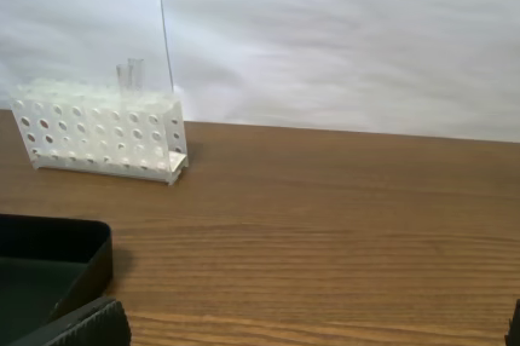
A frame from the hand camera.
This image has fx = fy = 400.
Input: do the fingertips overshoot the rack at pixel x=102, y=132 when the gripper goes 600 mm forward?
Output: Yes
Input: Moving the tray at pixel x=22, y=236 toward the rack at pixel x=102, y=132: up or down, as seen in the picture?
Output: Up
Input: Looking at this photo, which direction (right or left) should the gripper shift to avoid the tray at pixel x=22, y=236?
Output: Right
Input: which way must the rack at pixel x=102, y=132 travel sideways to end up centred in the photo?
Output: Right
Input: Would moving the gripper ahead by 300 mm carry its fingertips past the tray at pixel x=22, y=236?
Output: Yes
